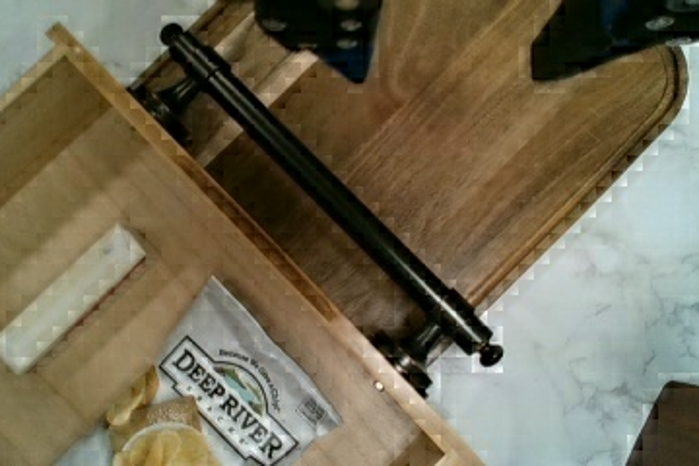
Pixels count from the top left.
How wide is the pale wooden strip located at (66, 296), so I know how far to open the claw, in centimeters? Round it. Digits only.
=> 3
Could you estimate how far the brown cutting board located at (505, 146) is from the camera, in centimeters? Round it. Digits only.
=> 45
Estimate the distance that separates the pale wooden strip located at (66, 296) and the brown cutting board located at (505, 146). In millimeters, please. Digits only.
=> 326
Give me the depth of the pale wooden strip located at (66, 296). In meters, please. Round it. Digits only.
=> 0.40
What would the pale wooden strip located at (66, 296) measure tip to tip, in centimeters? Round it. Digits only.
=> 11
